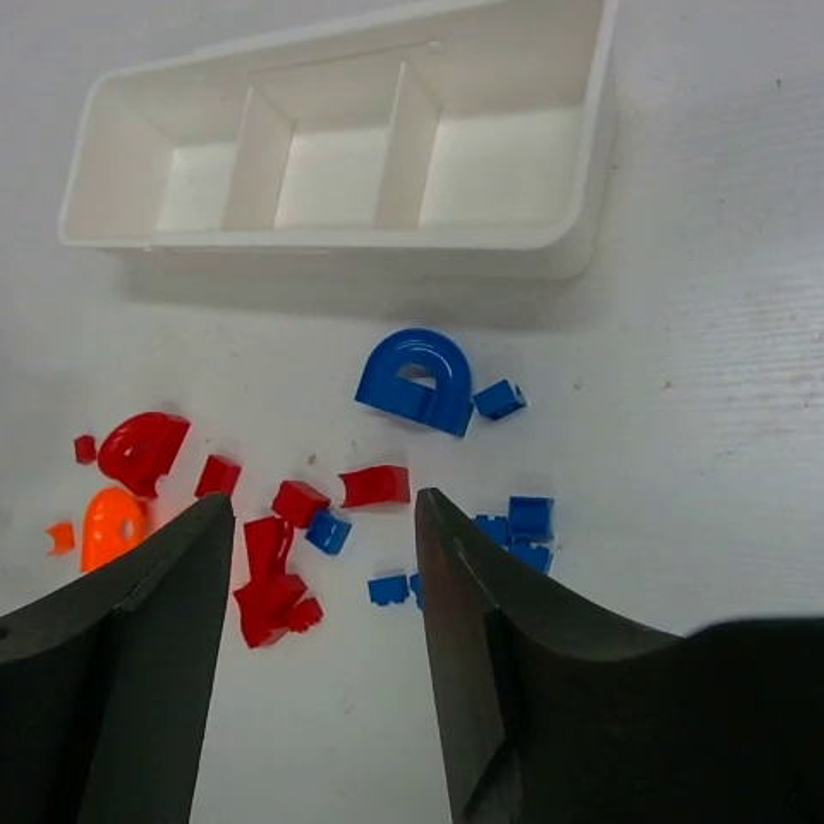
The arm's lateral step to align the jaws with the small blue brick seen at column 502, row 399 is 6.7 centimetres right.
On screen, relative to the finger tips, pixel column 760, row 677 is lower.
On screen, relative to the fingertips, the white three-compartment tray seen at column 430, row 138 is higher.
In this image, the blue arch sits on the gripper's right.
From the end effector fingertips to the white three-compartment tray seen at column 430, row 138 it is 22.0 centimetres.
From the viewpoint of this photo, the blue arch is 28.7 centimetres away.
